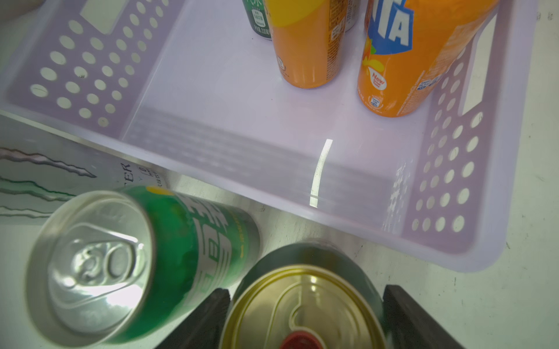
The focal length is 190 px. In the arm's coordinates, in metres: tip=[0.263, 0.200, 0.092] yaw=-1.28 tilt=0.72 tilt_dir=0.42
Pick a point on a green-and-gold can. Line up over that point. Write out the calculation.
Green-and-gold can: pixel (302, 302)
Going straight down, the gripper lands at: (296, 293)
Error right in the image ~ 0.005 m
Error up in the image ~ 0.006 m (as if seen from straight overhead; perspective puts the point's pixel below the landing spot)
Image right, in the arm's axes = (cos(yaw), sin(yaw)) = (cos(-1.28), sin(-1.28)) = (0.287, -0.958)
Image up, in the arm's axes = (-sin(yaw), cos(yaw)) = (0.958, 0.287)
Move = error right * image right + error up * image up = 0.005 * (0.287, -0.958) + 0.006 * (0.958, 0.287) = (0.007, -0.003) m
Target = tip + move = (0.263, 0.200) + (0.007, -0.003) = (0.270, 0.197) m
Length of the move = sqrt(0.007**2 + (-0.003)**2) = 0.008 m
Lined up already (within 0.02 m)? 0.008 < 0.02, so yes
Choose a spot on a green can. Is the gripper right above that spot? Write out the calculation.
Green can: pixel (127, 260)
Going straight down, the gripper lands at: (296, 293)
Error right in the image ~ -0.061 m
Error up in the image ~ 0.016 m
Image right, in the arm's axes = (cos(yaw), sin(yaw)) = (cos(-1.28), sin(-1.28)) = (0.287, -0.958)
Image up, in the arm's axes = (-sin(yaw), cos(yaw)) = (0.958, 0.287)
Move = error right * image right + error up * image up = -0.061 * (0.287, -0.958) + 0.016 * (0.958, 0.287) = (-0.002, 0.063) m
Target = tip + move = (0.263, 0.200) + (-0.002, 0.063) = (0.261, 0.263) m
Length of the move = sqrt((-0.002)**2 + 0.063**2) = 0.063 m
Lined up (within 0.02 m)? 0.063 >= 0.02, so no
